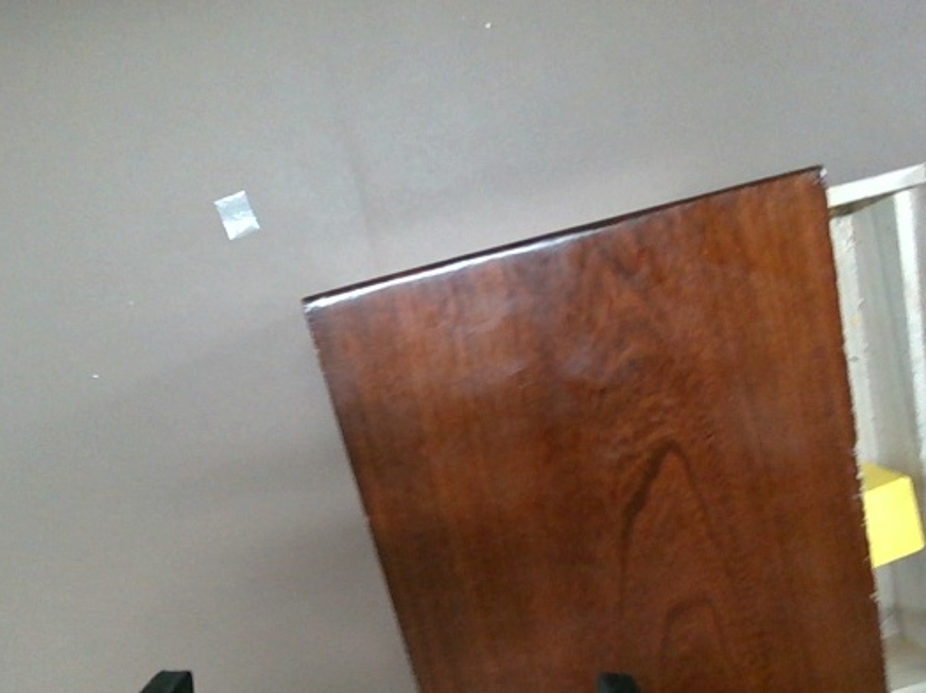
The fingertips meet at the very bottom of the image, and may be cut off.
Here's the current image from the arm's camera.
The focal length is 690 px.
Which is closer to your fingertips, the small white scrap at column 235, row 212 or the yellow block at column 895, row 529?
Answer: The yellow block
